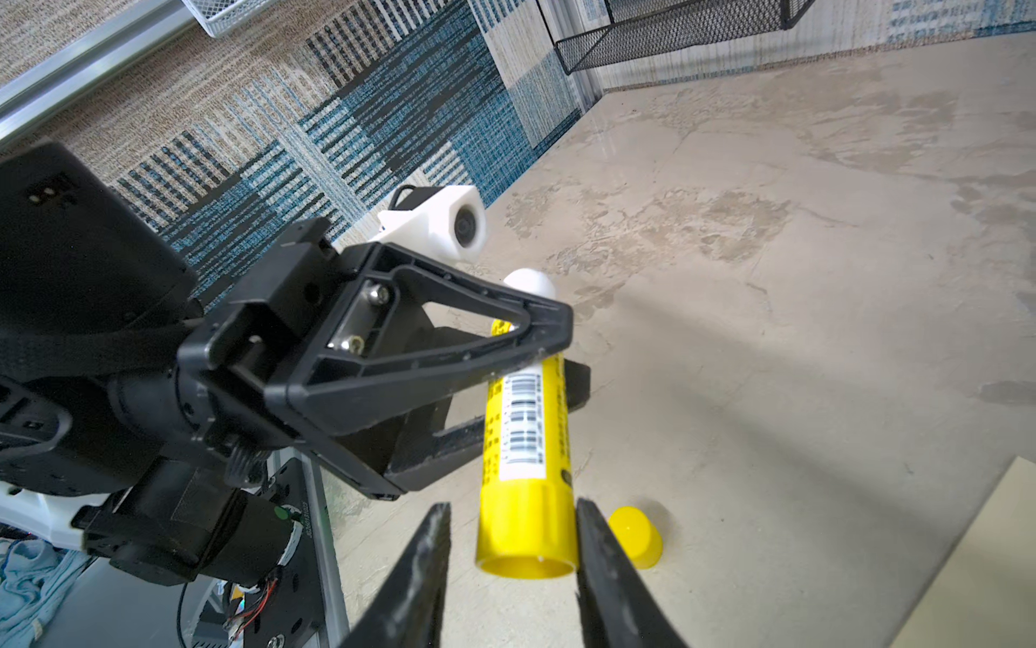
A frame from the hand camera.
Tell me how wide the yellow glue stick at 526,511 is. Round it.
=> 0.02 m
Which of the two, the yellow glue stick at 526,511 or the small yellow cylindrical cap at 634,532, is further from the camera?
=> the small yellow cylindrical cap
